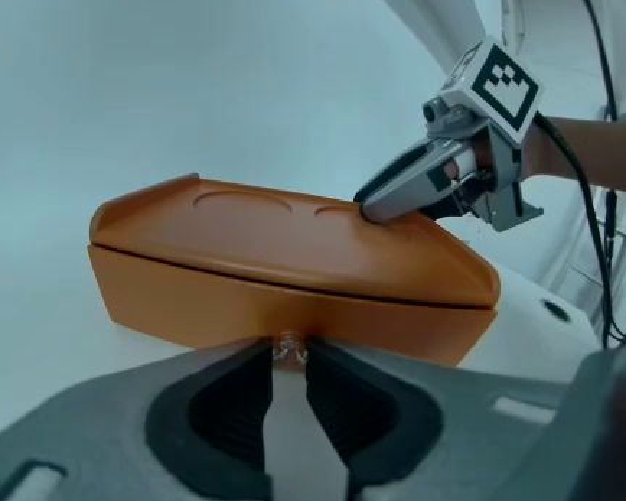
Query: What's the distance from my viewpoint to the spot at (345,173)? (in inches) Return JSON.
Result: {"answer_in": 21.6}
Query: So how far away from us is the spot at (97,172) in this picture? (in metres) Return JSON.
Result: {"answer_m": 0.212}
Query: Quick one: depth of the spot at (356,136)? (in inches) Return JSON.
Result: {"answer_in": 20.0}
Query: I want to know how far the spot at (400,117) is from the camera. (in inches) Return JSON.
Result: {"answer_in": 23.1}
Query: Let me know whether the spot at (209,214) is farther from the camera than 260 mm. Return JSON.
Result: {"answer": false}
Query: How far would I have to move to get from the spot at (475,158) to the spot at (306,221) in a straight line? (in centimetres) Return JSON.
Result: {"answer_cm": 14.8}
